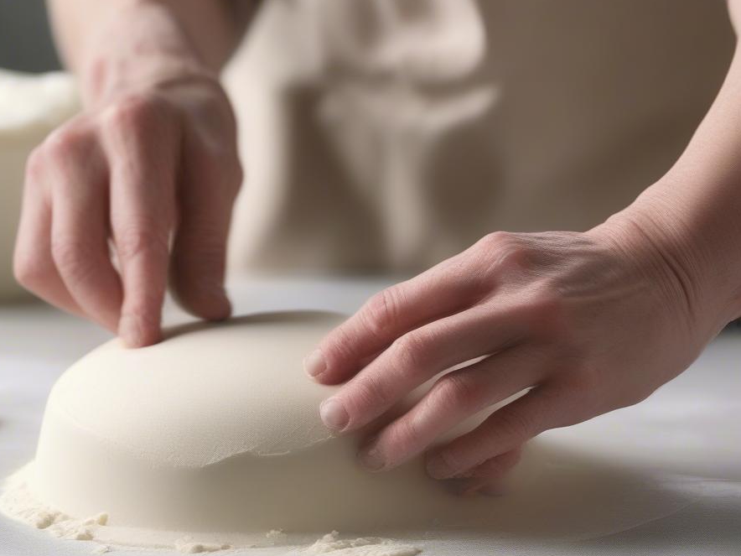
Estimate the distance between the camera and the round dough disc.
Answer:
75.7 centimetres
